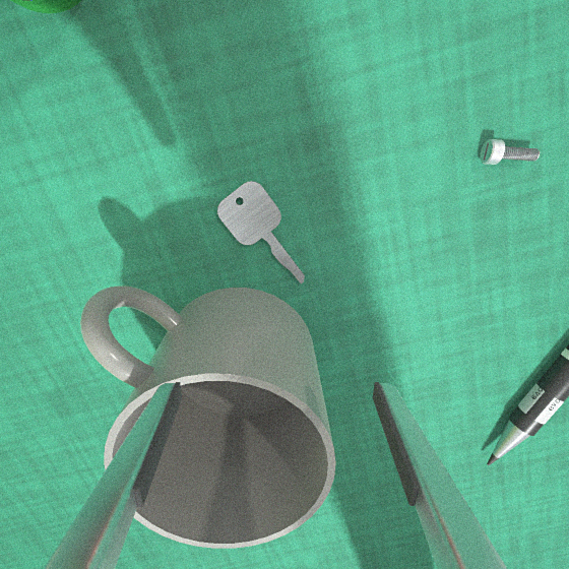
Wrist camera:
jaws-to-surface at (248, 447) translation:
Left: 1.8 centimeters, down: 10.0 centimeters, forward: 7.0 centimeters.
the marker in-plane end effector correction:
Right: 15.8 centimeters, down: 9.1 centimeters.
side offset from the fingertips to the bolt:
Right: 11.1 centimeters.
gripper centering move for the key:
Left: 1.1 centimeters, up: 2.3 centimeters.
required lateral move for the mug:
Left.
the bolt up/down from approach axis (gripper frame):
Up: 5.6 centimeters.
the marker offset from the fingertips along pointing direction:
9.1 centimeters.
